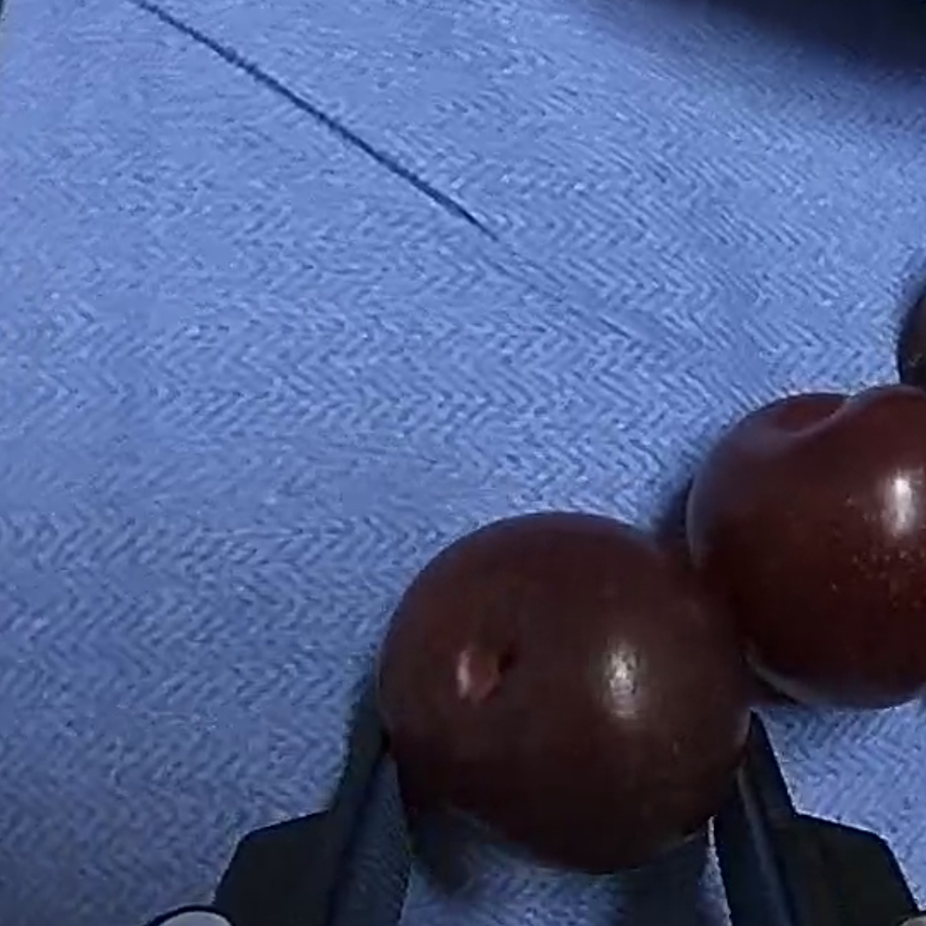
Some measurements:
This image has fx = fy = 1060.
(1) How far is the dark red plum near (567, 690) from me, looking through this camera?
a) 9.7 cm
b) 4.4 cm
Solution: a
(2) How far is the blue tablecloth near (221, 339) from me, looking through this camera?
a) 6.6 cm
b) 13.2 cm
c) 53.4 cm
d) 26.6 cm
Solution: b
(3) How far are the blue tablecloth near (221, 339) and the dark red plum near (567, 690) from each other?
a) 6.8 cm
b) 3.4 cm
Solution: a
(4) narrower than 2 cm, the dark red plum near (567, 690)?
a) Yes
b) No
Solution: b
